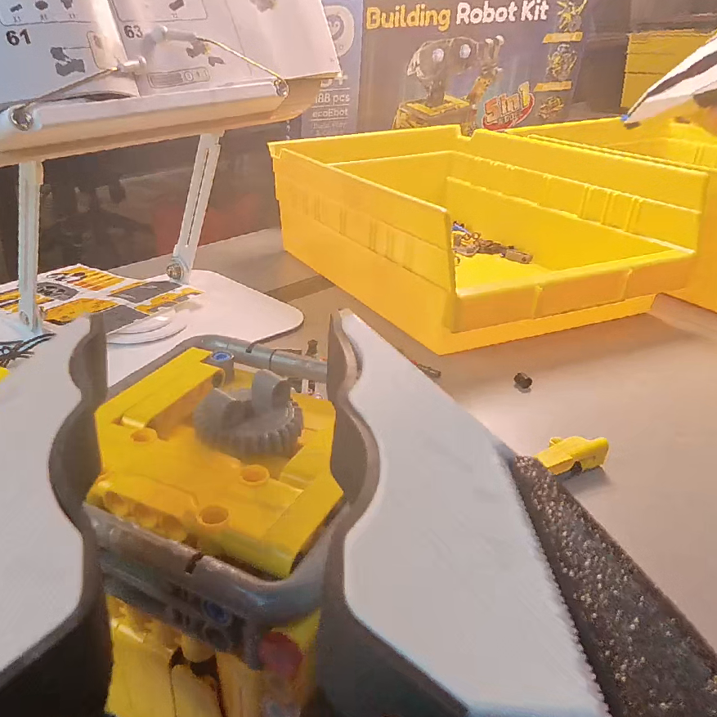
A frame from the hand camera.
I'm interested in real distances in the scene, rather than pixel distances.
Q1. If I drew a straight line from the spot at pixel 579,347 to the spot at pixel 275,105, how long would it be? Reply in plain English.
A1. Taking depth into account, the spot at pixel 579,347 and the spot at pixel 275,105 are 10.5 inches apart.

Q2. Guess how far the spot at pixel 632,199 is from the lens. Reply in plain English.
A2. From the lens, the spot at pixel 632,199 is about 21.9 inches away.

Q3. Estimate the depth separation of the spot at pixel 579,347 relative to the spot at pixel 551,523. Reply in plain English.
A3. The difference in camera distance, the spot at pixel 579,347 minus the spot at pixel 551,523, is 15.9 inches.

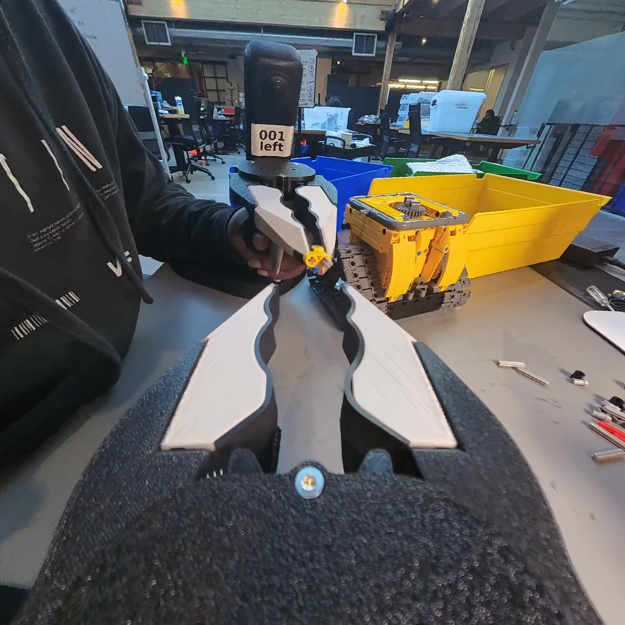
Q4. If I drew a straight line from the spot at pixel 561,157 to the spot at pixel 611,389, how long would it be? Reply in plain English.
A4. Taking depth into account, the spot at pixel 561,157 and the spot at pixel 611,389 are 234.4 inches apart.

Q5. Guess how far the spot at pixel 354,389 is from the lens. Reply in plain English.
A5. From the lens, the spot at pixel 354,389 is about 3.0 inches away.

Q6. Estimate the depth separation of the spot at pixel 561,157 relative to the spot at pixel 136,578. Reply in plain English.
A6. The difference in camera distance, the spot at pixel 561,157 minus the spot at pixel 136,578, is 162.1 inches.

